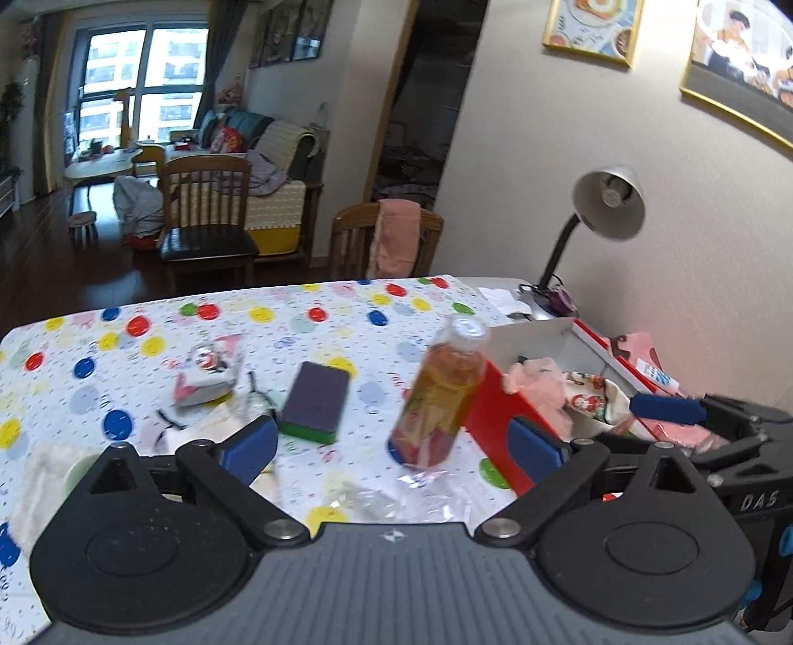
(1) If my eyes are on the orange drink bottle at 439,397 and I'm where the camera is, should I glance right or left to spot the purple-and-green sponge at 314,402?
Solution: left
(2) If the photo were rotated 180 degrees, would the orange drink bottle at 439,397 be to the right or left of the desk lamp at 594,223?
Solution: right
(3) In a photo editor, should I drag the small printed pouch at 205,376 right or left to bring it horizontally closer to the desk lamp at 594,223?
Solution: right
